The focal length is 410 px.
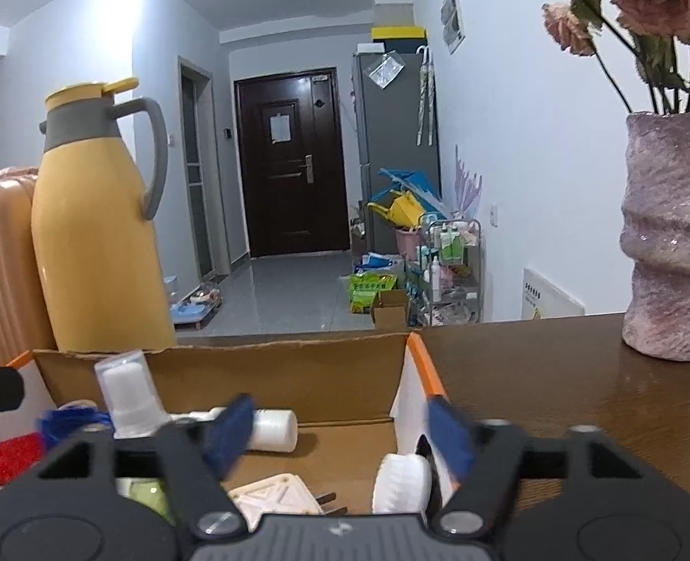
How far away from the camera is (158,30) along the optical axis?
2.523m

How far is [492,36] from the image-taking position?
131.2 cm

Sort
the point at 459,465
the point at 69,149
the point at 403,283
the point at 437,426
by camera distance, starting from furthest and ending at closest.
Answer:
the point at 403,283, the point at 69,149, the point at 437,426, the point at 459,465

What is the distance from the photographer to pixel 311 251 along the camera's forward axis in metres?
4.654

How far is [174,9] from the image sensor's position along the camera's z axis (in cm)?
275.2

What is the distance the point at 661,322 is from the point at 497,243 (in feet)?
4.499

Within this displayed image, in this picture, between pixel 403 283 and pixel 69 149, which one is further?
pixel 403 283

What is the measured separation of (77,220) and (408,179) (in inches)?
88.87

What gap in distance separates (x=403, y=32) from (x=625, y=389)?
9.957 feet

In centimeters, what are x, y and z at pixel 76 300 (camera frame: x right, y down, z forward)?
(-26.2, 1.6, 34.2)

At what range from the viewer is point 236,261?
4.386 m

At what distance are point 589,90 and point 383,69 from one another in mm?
2120

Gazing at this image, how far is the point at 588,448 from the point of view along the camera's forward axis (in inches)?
2.84

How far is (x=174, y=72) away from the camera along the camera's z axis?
2894 millimetres

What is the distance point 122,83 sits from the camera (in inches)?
13.23

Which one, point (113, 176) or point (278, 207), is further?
point (278, 207)

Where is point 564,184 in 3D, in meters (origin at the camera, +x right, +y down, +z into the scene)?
(0.591, -0.267, 0.984)
